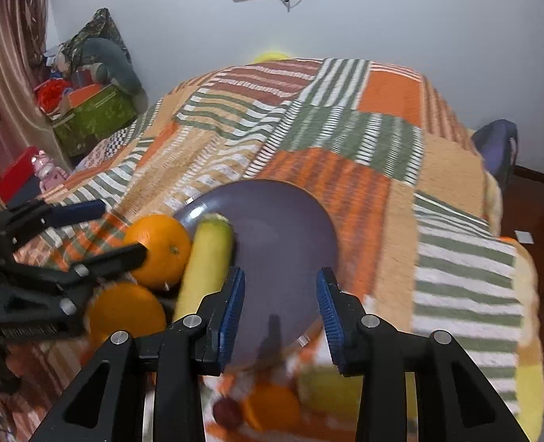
<question>How far are the spot at 262,112 and the small dark red fruit at 227,413 from each other?</question>
<answer>Approx. 16.3 inches</answer>
<question>Which is the more faraway one, the spot at 68,205 or the smaller orange fruit at 272,407?</question>
<answer>The spot at 68,205</answer>
<question>Out of the small dark red fruit at 227,413 and the spot at 281,214, which is closer in?</question>
<answer>The small dark red fruit at 227,413</answer>
<question>I want to know how far the spot at 203,89 is from the camera.</question>
<answer>Approx. 16.2 inches</answer>
